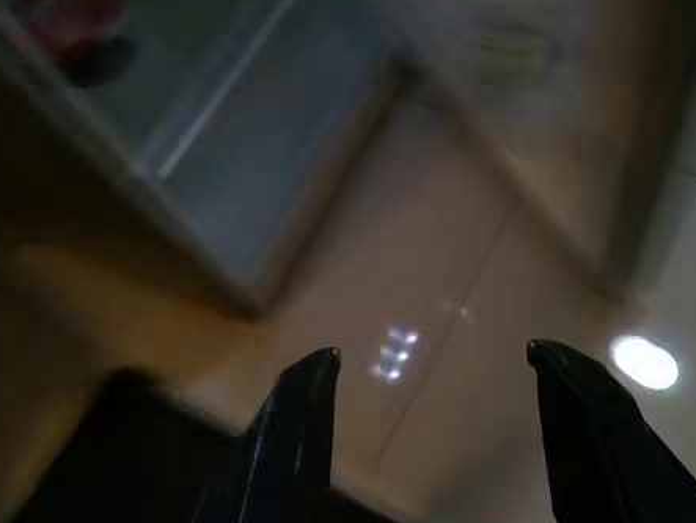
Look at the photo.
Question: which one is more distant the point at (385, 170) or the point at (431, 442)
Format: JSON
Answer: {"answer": "point at (385, 170)"}

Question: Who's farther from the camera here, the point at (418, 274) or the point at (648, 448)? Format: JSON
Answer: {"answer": "point at (418, 274)"}

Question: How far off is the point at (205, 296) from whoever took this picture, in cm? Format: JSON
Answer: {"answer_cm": 89.3}

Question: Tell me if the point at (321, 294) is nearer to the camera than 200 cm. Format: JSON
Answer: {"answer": true}

